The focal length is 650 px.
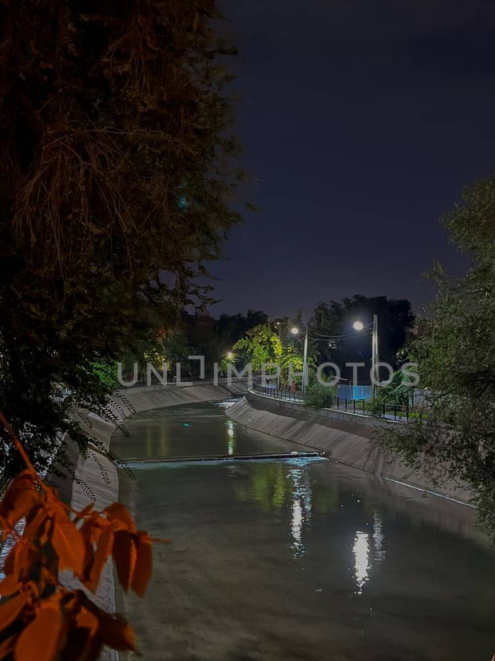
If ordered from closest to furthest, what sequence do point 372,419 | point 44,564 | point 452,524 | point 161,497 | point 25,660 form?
point 25,660
point 44,564
point 452,524
point 161,497
point 372,419

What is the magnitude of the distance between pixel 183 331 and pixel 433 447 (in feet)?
36.5

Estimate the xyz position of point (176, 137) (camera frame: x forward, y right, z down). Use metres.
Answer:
(6.66, -0.71, -1.91)

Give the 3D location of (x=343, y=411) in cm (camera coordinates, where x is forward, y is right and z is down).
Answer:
(4530, 676, 574)

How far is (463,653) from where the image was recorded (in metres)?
15.1

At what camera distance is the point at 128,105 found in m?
6.37

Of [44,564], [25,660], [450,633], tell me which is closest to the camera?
[25,660]

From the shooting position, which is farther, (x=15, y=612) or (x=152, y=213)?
(x=152, y=213)

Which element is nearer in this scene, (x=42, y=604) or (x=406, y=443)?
(x=42, y=604)

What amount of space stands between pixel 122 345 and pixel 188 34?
3.35m

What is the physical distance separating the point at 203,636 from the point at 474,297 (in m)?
11.2

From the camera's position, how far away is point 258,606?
705 inches

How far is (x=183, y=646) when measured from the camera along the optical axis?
15481 mm

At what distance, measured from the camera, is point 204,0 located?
6563 millimetres

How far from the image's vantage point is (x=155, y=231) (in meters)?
7.04

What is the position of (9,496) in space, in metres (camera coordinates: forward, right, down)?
(2.12, -0.77, 0.54)

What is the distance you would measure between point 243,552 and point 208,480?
12.6m

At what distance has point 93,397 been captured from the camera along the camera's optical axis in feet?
26.5

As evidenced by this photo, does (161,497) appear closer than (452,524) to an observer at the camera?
No

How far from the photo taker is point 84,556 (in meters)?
1.80

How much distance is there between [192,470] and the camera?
3782 cm

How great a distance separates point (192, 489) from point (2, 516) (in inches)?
1254

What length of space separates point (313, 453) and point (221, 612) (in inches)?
1056
